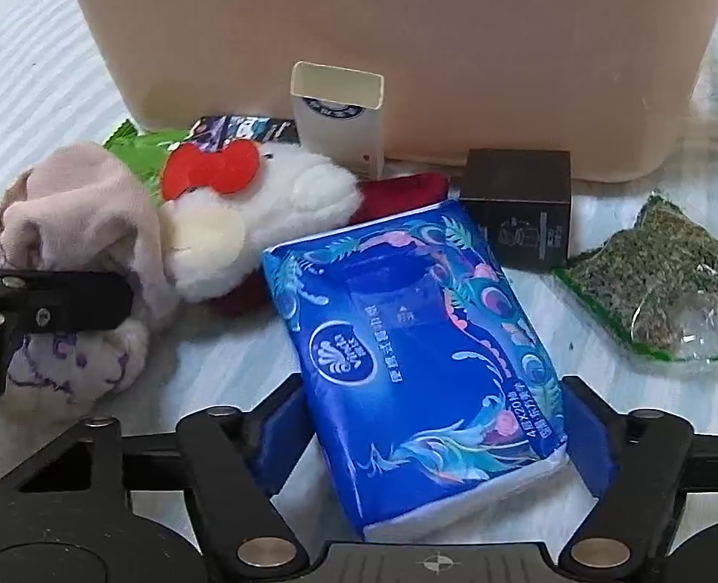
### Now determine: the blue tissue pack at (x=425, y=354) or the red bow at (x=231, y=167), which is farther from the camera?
the red bow

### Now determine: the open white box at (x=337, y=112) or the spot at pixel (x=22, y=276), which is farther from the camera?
the open white box at (x=337, y=112)

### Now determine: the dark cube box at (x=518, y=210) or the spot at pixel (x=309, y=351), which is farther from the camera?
the dark cube box at (x=518, y=210)

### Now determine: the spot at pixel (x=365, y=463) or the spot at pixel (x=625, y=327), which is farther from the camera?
the spot at pixel (x=625, y=327)

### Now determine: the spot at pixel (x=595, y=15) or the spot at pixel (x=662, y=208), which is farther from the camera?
the spot at pixel (x=662, y=208)

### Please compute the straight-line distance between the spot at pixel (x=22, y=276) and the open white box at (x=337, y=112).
roughly 11.4 cm

